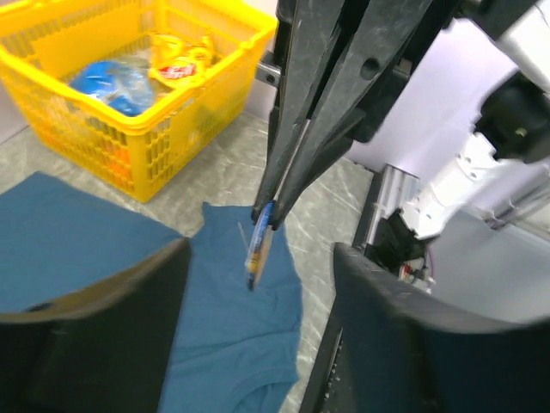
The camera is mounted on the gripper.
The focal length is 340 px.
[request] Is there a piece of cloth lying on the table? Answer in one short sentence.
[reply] Yes, a piece of cloth is lying on the table.
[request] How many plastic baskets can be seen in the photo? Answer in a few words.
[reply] One basket
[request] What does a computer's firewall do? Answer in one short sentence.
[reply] It monitors network traffic and blocks connections that are not allowed.
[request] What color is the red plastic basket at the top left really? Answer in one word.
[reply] Yellow
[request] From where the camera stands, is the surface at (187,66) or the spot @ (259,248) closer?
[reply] the spot @ (259,248)
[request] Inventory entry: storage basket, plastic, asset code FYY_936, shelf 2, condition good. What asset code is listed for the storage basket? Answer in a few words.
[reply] FYY_936
